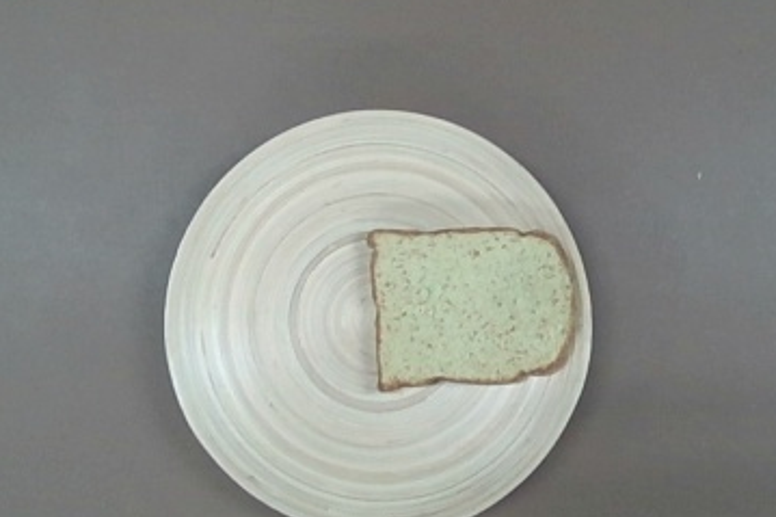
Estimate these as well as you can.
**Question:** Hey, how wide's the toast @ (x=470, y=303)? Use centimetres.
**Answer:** It measures about 14.1 centimetres.

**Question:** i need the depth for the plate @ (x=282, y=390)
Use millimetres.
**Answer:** Close to 609 millimetres.

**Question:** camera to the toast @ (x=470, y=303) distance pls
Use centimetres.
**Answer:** 59.0 centimetres from the camera.

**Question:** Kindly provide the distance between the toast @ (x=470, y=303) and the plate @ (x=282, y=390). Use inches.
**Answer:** I get 5.9 inches.

